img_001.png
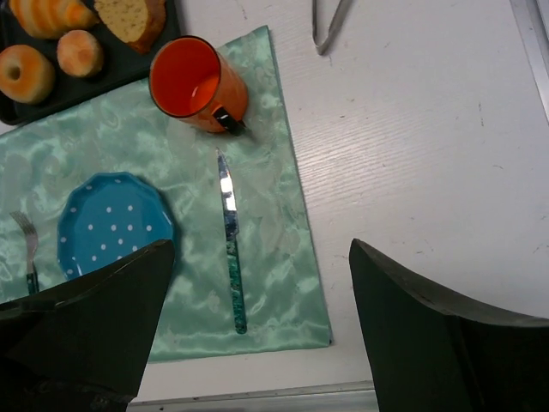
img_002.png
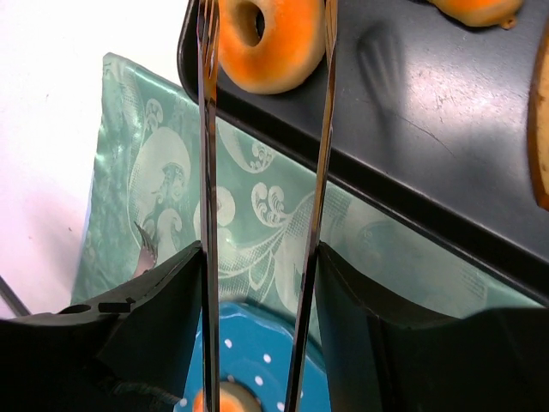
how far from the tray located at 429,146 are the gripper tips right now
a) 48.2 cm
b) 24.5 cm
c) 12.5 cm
c

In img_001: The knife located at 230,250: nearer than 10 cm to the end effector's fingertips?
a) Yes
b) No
b

